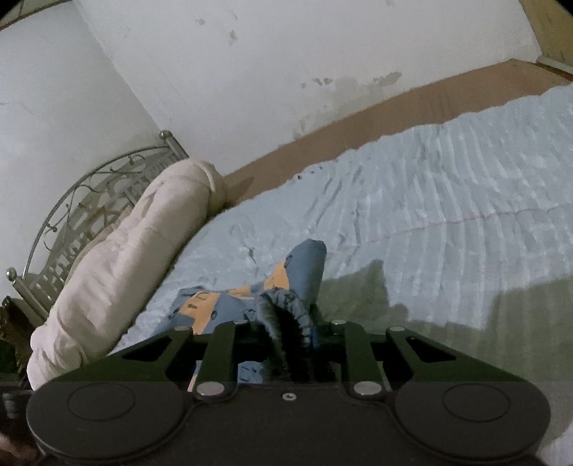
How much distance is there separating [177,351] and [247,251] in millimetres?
404

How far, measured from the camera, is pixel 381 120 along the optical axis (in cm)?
83.2

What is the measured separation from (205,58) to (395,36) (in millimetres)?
1068

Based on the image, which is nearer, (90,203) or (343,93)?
(343,93)

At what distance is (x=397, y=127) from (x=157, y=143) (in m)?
1.734

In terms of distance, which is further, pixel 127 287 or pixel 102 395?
pixel 127 287

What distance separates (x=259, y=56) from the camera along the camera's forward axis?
1159 millimetres

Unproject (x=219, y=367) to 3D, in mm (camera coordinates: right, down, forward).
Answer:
(-19, 33, 66)

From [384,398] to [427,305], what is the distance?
6.14 inches

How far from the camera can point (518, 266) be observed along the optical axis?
147mm

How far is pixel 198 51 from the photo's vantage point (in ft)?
4.022

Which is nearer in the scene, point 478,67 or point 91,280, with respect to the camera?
point 91,280

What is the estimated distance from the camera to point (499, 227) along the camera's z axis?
0.183 meters

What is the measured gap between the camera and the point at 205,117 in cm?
158.2

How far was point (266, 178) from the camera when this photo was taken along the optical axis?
1.089 m

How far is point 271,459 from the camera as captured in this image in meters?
0.035

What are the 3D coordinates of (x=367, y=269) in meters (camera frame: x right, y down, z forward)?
(0.077, 0.023, 0.257)

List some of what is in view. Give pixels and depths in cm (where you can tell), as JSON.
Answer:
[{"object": "metal headboard", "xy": [89, 200], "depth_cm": 132.0}, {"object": "pants", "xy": [287, 298]}, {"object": "bedspread", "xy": [448, 215], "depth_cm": 23.5}, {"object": "rolled cream duvet", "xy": [125, 268], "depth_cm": 61.3}]
